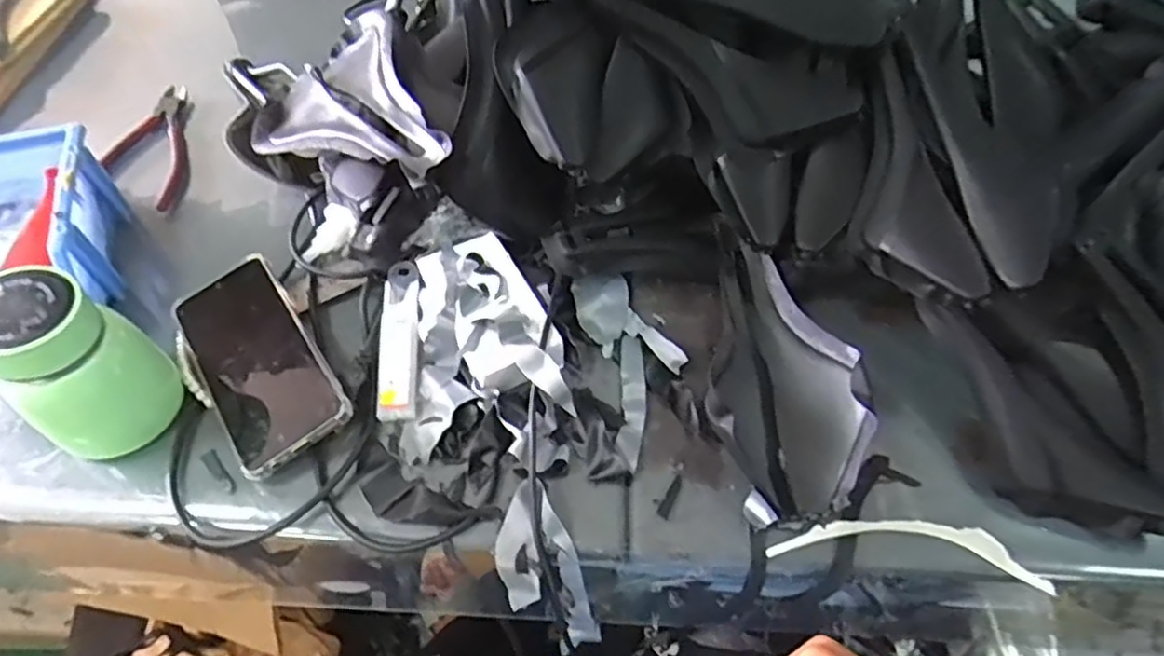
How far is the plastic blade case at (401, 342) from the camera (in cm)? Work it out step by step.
Edge pixels: (402, 262), (396, 420)
Real size across the line of sight: about 11.5 cm
Size in pixels = sqrt((402 - 396)^2 + (420 - 262)^2) = 158 px
Focal length: about 670 px
Depth = focal length * real size / size in pixels = 670 * 11.5 / 158 = 48.8 cm
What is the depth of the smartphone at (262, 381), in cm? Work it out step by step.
Edge pixels: (201, 288), (304, 449)
Real size across the line of sight: about 13.2 cm
Size in pixels = sqrt((304 - 201)^2 + (449 - 288)^2) = 191 px
Depth = focal length * real size / size in pixels = 670 * 13.2 / 191 = 46.3 cm
